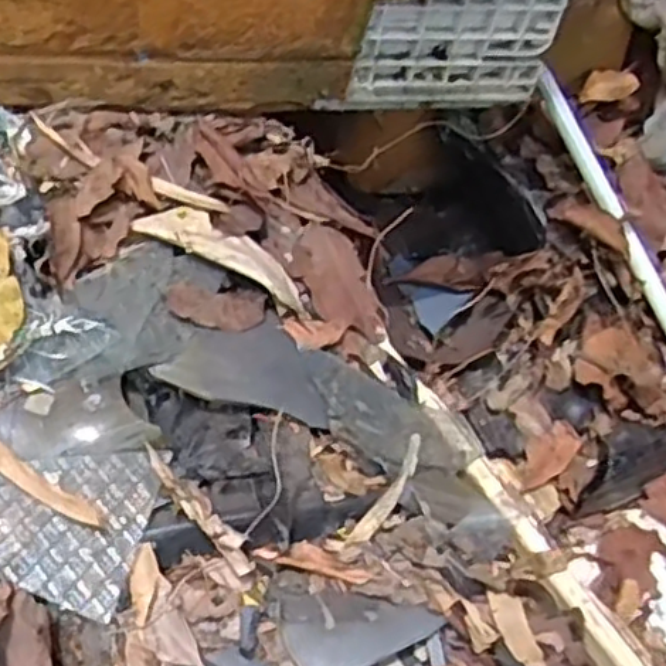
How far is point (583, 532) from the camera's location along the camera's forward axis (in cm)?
113.8

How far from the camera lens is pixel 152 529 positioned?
0.62 m

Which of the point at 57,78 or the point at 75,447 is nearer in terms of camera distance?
the point at 75,447

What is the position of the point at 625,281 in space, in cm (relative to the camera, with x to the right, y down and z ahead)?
(38.8, -6.9, 121.1)

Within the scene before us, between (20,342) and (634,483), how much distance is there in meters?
0.82

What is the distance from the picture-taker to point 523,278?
47.32 inches

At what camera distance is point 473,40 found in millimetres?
906

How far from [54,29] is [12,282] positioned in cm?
25.0

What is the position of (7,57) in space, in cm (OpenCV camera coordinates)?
(-29.3, -24.8, 76.4)

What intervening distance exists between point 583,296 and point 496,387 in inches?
6.61

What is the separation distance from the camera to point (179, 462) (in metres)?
0.65

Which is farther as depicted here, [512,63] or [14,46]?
[512,63]

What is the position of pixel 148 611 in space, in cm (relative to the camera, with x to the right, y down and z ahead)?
(-12.7, 19.0, 59.3)

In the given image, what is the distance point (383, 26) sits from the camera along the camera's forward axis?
86.4 cm

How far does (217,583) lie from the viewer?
0.62m

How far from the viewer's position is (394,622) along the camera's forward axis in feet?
2.07

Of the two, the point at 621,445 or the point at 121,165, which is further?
the point at 621,445

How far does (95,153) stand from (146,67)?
9.9cm

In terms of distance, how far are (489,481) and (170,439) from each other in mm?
250

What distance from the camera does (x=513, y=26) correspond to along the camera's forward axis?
89.9cm

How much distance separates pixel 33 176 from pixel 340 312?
0.30 meters

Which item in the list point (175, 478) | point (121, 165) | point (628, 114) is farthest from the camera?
point (628, 114)

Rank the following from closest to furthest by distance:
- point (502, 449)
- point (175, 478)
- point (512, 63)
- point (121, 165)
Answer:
point (175, 478)
point (121, 165)
point (512, 63)
point (502, 449)
